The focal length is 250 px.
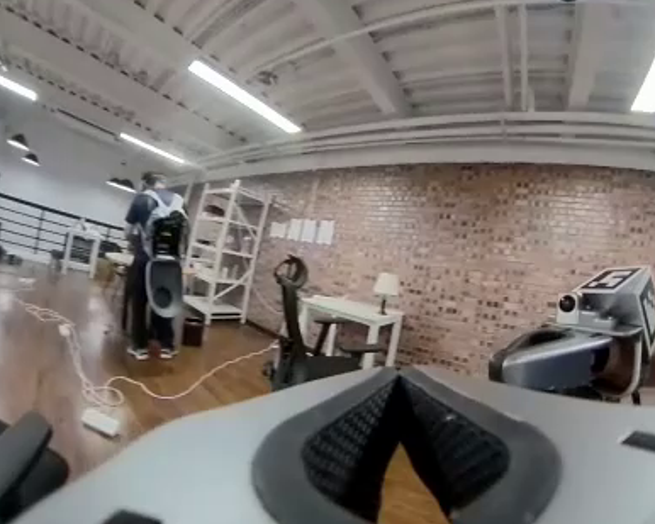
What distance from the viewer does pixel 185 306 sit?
3.788 m

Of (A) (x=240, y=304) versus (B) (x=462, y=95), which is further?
(A) (x=240, y=304)

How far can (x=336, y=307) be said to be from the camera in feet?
7.442

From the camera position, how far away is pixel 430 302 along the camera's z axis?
2.258 metres

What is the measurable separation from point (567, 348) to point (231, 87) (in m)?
2.530

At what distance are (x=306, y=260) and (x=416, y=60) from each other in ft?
8.231

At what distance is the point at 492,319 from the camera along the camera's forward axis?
1891mm

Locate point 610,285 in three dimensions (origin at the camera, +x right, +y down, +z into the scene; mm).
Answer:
(255, 31, 146)

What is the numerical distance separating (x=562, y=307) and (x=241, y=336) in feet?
11.184

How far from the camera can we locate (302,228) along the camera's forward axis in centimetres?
338.2

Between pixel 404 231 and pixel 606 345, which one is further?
pixel 404 231

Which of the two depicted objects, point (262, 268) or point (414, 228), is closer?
point (414, 228)

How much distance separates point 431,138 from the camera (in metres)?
2.163

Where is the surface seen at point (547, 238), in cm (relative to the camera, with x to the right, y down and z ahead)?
(184.1, -16.9, 165.3)

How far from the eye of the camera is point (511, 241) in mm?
1850

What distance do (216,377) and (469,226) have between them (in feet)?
8.493

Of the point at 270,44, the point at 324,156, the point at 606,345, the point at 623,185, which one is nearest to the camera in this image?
the point at 606,345

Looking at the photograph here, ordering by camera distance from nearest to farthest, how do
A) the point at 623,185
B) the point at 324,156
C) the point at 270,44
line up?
1. the point at 623,185
2. the point at 270,44
3. the point at 324,156

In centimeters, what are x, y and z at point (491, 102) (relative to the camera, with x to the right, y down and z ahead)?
(153.3, -157.7, 186.8)

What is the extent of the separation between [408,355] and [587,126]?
2625 mm

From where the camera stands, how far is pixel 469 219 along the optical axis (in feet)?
6.922

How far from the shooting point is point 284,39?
6.152 ft

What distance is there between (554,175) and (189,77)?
13.962 feet
